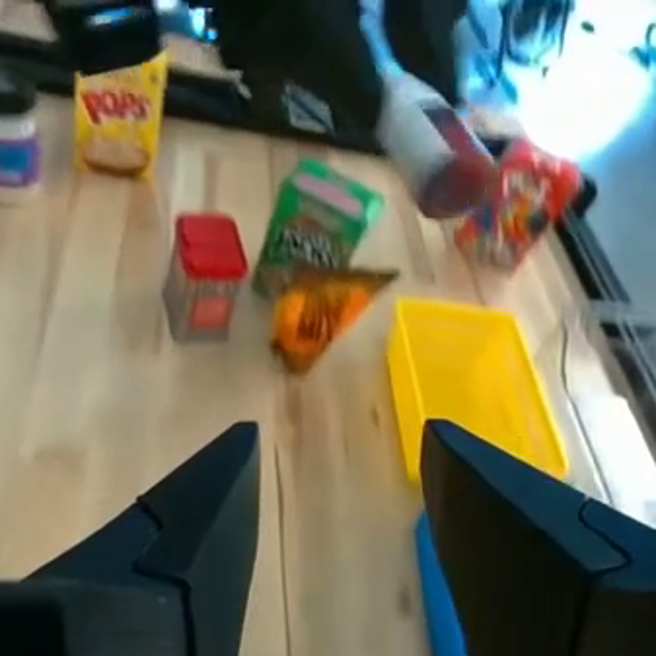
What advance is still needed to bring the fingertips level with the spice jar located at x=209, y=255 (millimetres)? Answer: Roughly 357 millimetres.
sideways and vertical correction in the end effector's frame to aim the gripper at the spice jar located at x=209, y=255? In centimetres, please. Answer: Move 7.3 centimetres to the left and 4.3 centimetres down.
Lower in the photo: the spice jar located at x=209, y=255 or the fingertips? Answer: The fingertips are lower in the photo.
